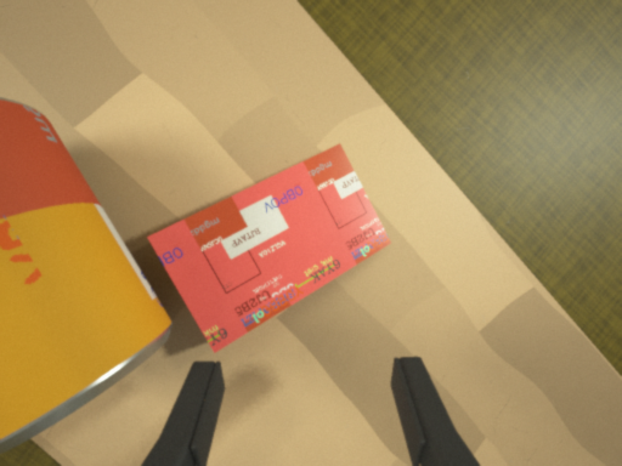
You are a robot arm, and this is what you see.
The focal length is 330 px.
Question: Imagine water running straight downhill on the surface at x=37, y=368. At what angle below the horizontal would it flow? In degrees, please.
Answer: ~20 degrees

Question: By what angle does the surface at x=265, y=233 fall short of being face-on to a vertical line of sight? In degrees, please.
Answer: ~12 degrees

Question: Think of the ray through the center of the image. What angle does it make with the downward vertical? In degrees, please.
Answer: ~7 degrees

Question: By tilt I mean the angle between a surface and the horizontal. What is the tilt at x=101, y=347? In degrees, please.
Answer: ~46 degrees

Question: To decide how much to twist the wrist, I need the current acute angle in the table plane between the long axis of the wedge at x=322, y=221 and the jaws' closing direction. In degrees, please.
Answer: ~27 degrees

